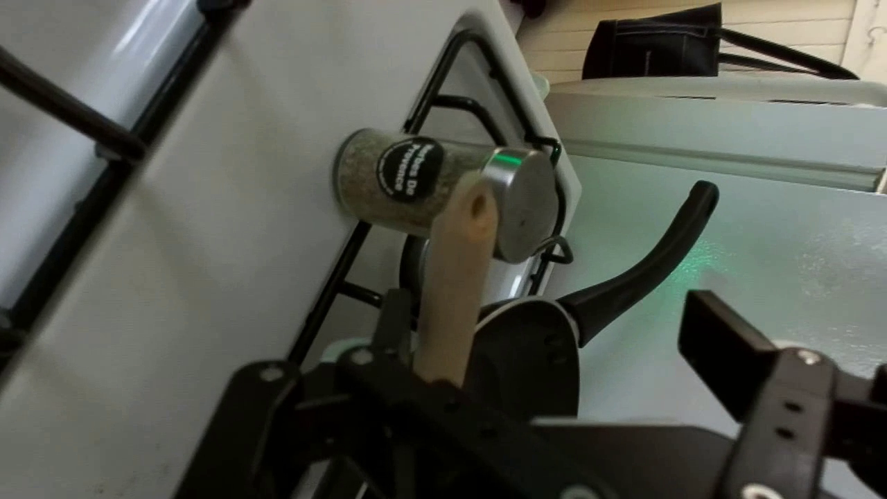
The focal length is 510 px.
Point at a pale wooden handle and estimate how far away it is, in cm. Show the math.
Position in the image: (463, 227)
Opposite edges: (424, 272), (484, 281)
Size in the image = sqrt((484 - 424)**2 + (281 - 272)**2) = 61 px
Physical size ~ 1.9 cm
Depth = focal length * physical size / size in the image = 510 * 1.9 / 61 = 15.9 cm
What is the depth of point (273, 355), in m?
0.22
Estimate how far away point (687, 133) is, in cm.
54.3
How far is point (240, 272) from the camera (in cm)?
20.2
